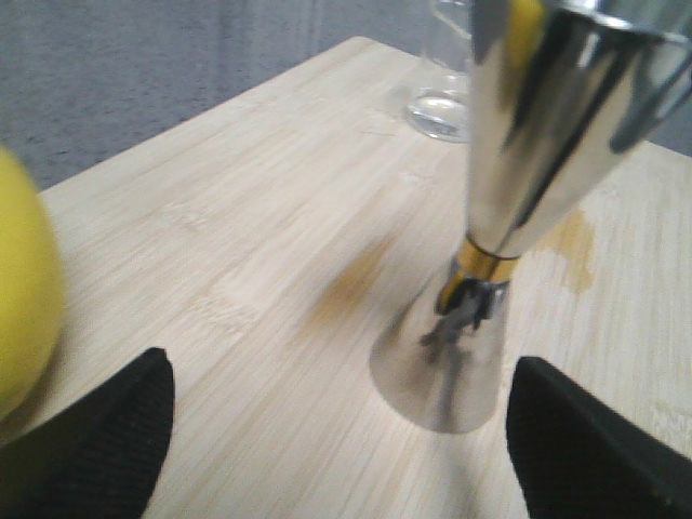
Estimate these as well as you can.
Query: How far does the spot at pixel 215,447 lie from the point of view of this shot?
Result: 13.7 centimetres.
Query: Estimate depth: the spot at pixel 510,247.
Result: 12.6 centimetres.
Query: Give the depth of the spot at pixel 404,418 relative to the camera.
Result: 15.5 centimetres.
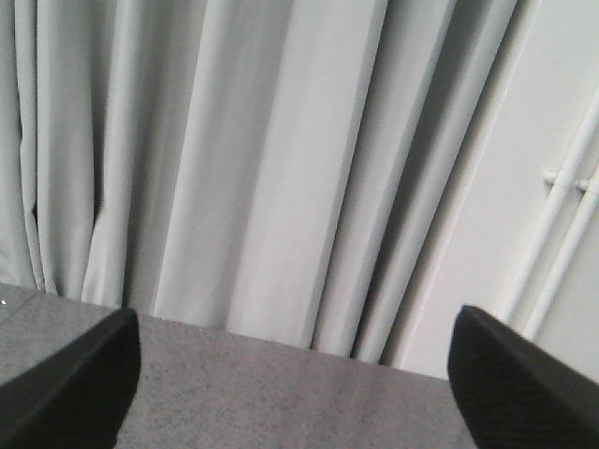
Query: How far does the spot at pixel 512,217 lie from the point of view of this shot?
Result: 65.9 centimetres.
Query: Estimate depth: the spot at pixel 221,93.
Result: 60.1 centimetres.
Query: Give the depth of the spot at pixel 321,300 relative to the camera.
Result: 71.4 centimetres.
